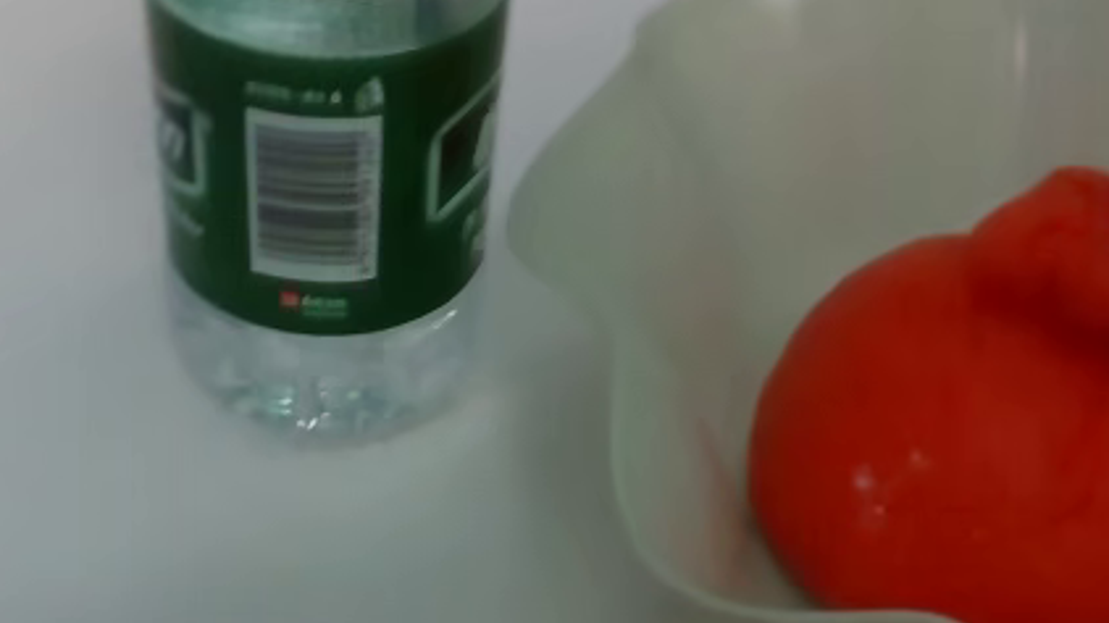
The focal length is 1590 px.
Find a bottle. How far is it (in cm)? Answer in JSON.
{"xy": [327, 46], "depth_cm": 23.8}
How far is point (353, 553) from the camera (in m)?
0.283
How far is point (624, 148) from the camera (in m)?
0.278
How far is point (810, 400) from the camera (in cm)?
25.9
